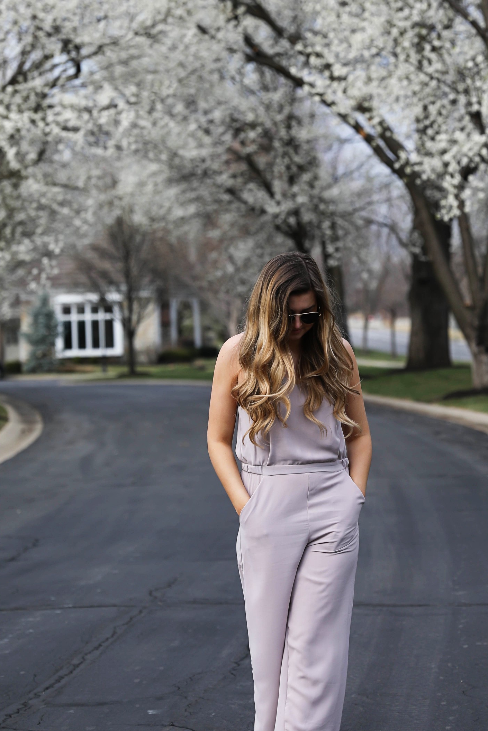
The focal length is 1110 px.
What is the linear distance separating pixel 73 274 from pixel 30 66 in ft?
87.2

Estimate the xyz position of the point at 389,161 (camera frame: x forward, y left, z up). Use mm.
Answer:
(22367, -2963, 4169)

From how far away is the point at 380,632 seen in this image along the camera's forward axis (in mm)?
6253

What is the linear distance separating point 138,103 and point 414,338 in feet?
41.2

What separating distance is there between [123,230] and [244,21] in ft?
54.6

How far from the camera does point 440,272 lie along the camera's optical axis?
2329 centimetres

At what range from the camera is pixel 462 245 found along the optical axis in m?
22.9

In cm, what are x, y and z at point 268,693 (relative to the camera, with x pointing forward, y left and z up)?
(383, -9, -112)

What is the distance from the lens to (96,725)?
4853 millimetres

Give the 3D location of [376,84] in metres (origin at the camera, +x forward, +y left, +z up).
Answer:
(19.52, -2.35, 5.03)

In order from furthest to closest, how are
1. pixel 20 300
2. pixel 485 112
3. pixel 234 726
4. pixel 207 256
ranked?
pixel 20 300
pixel 207 256
pixel 485 112
pixel 234 726

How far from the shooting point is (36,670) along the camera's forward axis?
18.7 feet

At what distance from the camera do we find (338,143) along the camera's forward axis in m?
32.0

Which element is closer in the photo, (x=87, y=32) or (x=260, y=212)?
(x=87, y=32)

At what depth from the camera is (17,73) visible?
20.9 m

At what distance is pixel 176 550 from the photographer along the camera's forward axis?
878 centimetres

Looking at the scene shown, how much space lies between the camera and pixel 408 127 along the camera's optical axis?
75.6 feet

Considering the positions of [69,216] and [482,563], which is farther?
[69,216]

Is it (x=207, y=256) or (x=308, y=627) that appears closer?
(x=308, y=627)

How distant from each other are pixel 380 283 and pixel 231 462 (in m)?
55.4

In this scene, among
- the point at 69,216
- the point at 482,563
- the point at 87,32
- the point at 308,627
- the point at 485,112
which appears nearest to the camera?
the point at 308,627

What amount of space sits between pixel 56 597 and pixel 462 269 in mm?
45526

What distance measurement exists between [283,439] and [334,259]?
2708cm
